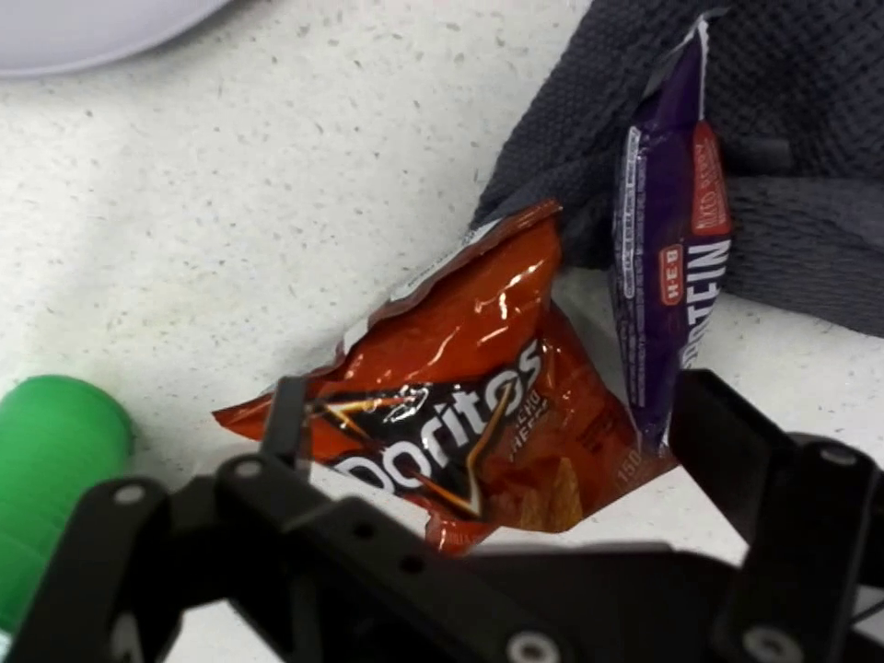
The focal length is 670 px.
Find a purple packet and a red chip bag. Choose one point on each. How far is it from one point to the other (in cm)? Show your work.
Purple packet: pixel (668, 212), depth ~ 19.6 cm
Red chip bag: pixel (470, 387), depth ~ 20.7 cm
Offset across the image ~ 7.7 cm
Depth offset = 20.7 - 19.6 = 1.1 cm
Straight-line distance = sqrt(offset across the image**2 + depth offset**2) = sqrt(7.7**2 + 1.1**2) = 7.8 cm
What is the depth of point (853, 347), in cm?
26.8
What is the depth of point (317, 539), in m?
0.09
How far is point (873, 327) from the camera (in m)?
0.23
